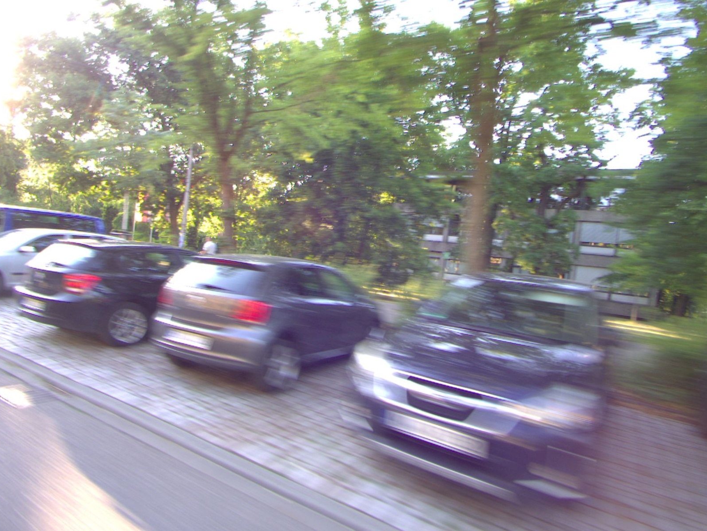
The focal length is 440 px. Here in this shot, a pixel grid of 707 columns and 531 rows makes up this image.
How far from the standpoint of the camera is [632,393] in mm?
6049

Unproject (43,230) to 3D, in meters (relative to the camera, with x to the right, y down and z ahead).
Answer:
(-7.03, -0.77, 9.94)

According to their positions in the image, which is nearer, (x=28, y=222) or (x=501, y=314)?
(x=501, y=314)

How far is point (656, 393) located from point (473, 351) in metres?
4.32

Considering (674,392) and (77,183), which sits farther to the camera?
(77,183)

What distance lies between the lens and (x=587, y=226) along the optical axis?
3793cm

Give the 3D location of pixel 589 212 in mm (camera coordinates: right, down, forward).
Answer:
(20406, -4409, 37706)

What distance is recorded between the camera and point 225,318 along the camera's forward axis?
14.9ft

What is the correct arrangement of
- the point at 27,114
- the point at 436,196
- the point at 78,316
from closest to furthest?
the point at 78,316, the point at 436,196, the point at 27,114

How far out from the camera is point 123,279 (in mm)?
6015

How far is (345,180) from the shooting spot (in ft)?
55.4

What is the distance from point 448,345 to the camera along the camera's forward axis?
10.8 feet

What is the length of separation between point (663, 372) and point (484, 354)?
4.66m

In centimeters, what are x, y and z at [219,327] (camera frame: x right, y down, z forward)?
(-141, 62, 457)

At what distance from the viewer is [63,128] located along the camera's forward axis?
22.5m

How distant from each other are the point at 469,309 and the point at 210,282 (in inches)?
118

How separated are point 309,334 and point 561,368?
3088 mm

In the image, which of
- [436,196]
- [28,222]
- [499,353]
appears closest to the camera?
[499,353]

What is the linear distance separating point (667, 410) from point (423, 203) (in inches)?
489

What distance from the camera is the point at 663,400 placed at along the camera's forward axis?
5.75 m

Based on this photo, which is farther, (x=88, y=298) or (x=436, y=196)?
(x=436, y=196)

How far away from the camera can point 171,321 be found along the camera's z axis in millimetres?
4772

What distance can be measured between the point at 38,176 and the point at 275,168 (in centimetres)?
4473
